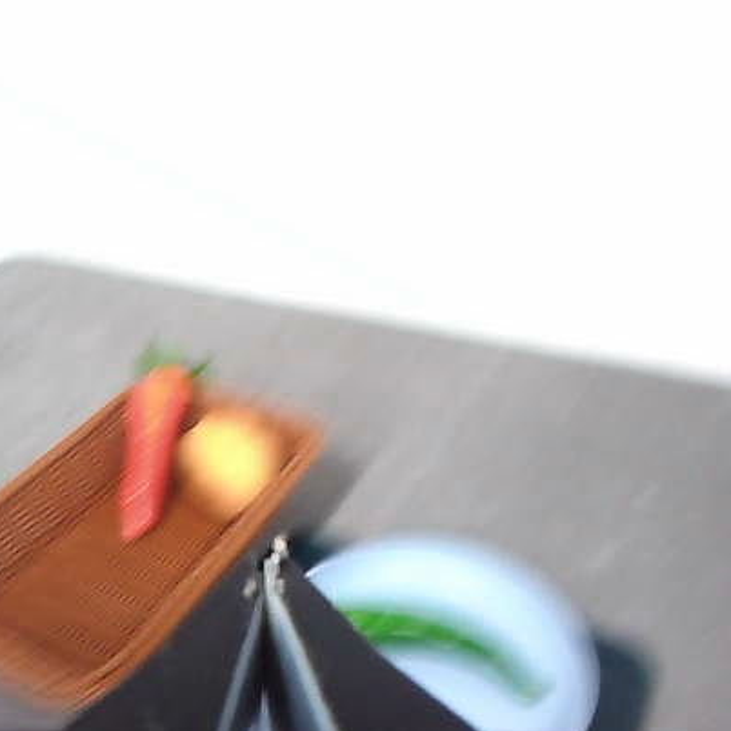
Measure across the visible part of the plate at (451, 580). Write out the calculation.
Real span ≈ 17.3 cm
Edge pixels: (370, 542), (590, 719)
Apparent span = √((590 - 370)² + (719 - 542)²) = 282 px
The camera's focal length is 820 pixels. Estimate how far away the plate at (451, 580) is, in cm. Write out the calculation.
Distance from the camera = focal length × real span / apparent span = 820 × 17.3 / 282 = 50.3 cm
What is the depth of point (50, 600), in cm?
58.2
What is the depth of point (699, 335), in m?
0.724
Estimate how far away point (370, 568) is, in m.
0.559
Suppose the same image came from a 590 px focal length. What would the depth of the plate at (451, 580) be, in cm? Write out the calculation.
Distance from the camera = focal length × real span / apparent span = 590 × 17.3 / 282 = 36.2 cm
